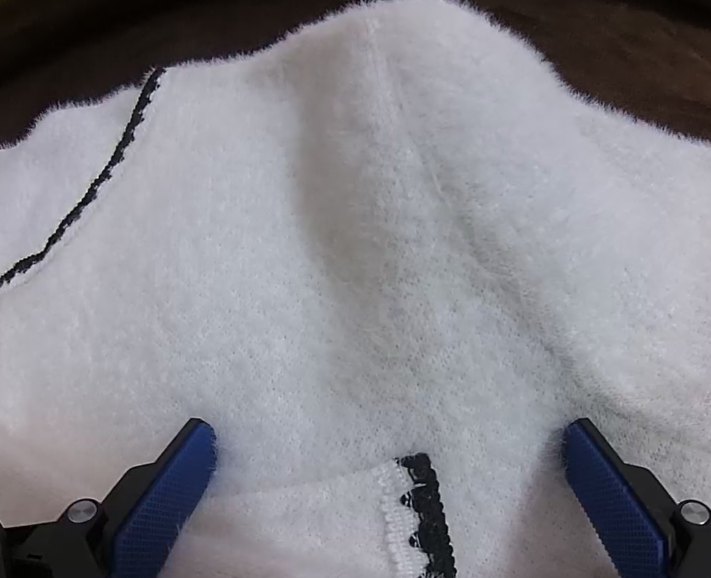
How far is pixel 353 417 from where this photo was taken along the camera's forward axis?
0.323 ft

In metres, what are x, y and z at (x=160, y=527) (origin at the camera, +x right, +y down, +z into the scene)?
(-0.043, 0.050, 0.073)

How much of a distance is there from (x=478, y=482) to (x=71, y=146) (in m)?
0.226

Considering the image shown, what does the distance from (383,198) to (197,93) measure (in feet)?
0.377

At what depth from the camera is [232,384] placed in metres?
0.107

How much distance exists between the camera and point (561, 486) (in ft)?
0.288

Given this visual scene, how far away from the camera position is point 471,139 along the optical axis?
0.364 ft

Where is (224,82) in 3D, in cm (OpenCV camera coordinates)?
(-6.0, -9.4, 17.0)

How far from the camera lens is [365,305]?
0.109 m

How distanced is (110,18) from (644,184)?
1.251ft

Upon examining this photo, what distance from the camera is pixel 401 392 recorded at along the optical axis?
0.323ft

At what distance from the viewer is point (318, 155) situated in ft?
0.433

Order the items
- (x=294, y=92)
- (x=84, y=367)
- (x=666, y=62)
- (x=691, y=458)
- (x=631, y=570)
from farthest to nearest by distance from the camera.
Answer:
(x=666, y=62) → (x=294, y=92) → (x=84, y=367) → (x=691, y=458) → (x=631, y=570)

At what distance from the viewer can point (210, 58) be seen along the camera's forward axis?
8.32 inches

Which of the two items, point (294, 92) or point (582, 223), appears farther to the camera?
point (294, 92)

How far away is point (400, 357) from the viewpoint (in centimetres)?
10.2

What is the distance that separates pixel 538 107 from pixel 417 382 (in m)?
0.097

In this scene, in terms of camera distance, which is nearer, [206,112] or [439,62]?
[439,62]

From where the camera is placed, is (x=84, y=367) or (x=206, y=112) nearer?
(x=84, y=367)

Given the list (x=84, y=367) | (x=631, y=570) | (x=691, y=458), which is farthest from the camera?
(x=84, y=367)

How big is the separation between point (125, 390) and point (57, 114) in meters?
0.186

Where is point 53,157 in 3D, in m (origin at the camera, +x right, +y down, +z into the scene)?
(-0.157, -0.069, 0.170)

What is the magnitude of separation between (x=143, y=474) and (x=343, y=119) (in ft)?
0.374
